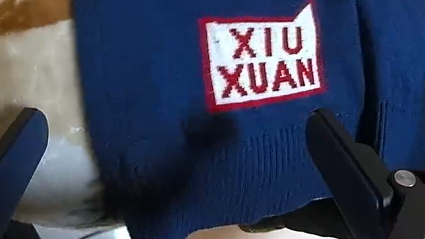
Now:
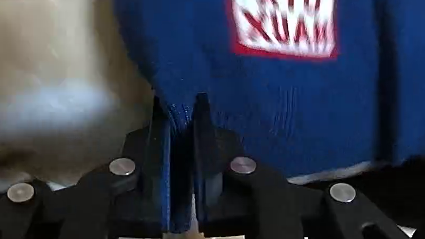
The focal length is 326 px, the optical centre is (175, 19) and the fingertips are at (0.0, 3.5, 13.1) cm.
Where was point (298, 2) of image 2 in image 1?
[277, 45]
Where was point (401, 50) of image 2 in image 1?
[384, 75]
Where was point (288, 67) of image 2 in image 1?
[267, 114]
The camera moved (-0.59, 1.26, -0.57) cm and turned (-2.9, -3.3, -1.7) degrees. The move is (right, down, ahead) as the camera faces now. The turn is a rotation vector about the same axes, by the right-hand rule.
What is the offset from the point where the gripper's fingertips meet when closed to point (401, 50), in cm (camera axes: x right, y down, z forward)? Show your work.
Match in image 1: (384, 75)
Lens distortion: too large to triangulate
Depth by eye ≈ 17.9 cm
Right of the camera ≈ 15.1 cm
Down from the camera ≈ 2.1 cm
Offset = (right, down, depth) - fingertips = (15.1, 2.1, 17.9) - (0.0, 3.5, 13.1) = (15.1, -1.4, 4.8) cm
Is that point where the fingertips would close? no
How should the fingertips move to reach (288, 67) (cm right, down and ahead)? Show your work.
Match in image 1: (267, 114)
Lens distortion: too large to triangulate
Depth by eye ≈ 14.9 cm
Right of the camera ≈ 5.4 cm
Down from the camera ≈ 2.3 cm
Offset = (right, down, depth) - fingertips = (5.4, 2.3, 14.9) - (0.0, 3.5, 13.1) = (5.4, -1.2, 1.8) cm
Is that point where the fingertips would close? no
